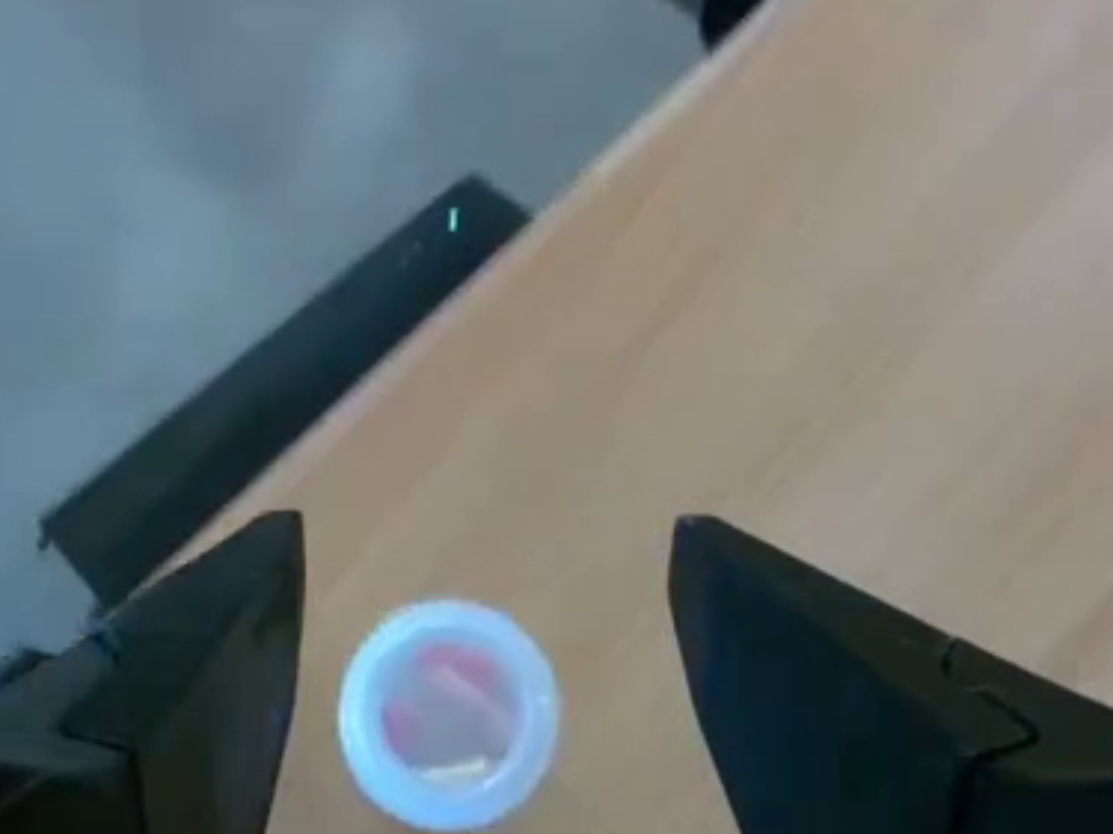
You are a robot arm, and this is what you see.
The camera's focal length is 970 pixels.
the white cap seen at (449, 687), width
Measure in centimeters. About 4.4 centimeters.
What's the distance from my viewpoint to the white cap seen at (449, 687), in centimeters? About 19.7 centimeters.
